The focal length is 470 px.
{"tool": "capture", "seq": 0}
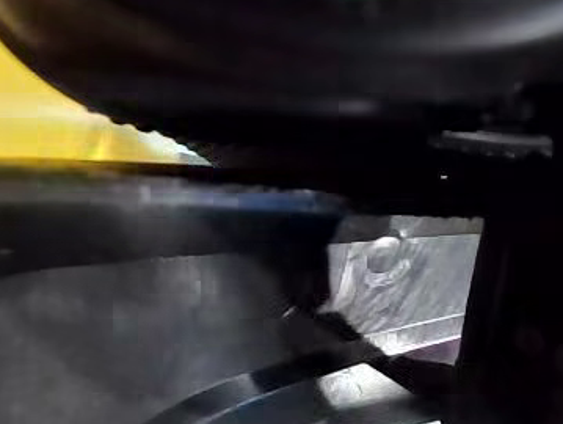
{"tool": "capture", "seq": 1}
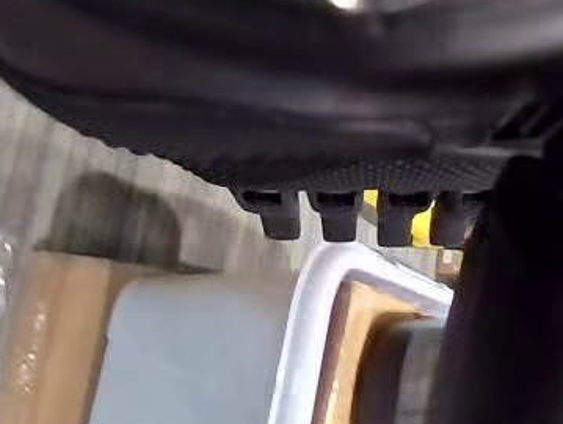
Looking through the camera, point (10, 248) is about 27.8 inches away.
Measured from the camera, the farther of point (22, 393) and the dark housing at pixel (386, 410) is point (22, 393).
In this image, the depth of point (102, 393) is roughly 23.1 inches.
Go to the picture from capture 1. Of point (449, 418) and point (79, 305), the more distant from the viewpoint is point (79, 305).
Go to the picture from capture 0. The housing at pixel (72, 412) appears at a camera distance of 4.2 inches.
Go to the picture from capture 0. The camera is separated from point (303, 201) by 3.1 inches.
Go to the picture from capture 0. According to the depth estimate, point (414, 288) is 3.9 inches from the camera.
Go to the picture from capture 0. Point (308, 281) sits 4.0 inches from the camera.
